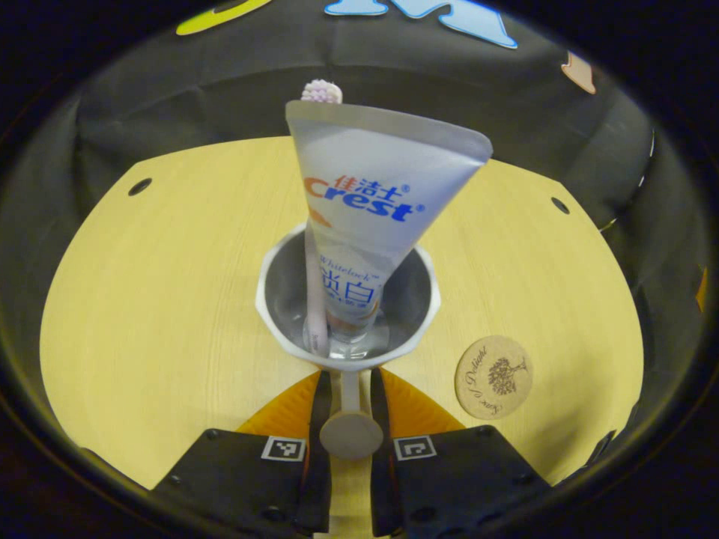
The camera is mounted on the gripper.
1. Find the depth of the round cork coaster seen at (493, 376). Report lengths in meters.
Estimated at 0.192 m.
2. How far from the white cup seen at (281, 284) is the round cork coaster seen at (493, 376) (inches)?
Estimated: 8.7 in.
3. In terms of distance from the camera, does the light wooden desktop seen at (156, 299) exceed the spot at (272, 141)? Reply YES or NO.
NO
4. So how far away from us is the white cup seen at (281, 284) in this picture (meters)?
Looks like 0.122 m.
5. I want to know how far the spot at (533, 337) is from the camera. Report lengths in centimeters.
About 22.0 cm from the camera.
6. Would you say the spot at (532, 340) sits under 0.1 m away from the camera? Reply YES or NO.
NO
